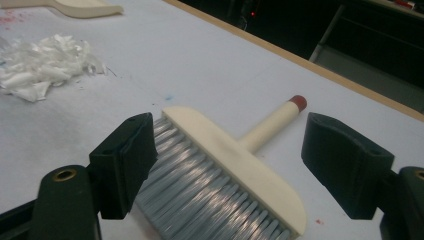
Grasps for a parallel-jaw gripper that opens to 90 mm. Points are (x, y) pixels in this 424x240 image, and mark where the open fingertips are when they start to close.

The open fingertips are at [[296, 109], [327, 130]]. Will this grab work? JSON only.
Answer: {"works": false, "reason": "finger_hits_object"}

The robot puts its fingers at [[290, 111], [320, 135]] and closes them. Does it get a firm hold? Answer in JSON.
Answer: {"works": false, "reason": "finger_hits_object"}

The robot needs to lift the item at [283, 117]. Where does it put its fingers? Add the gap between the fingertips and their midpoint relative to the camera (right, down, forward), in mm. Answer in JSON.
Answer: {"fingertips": [[280, 101], [302, 117]], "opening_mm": 36, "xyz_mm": [108, -14, 292]}

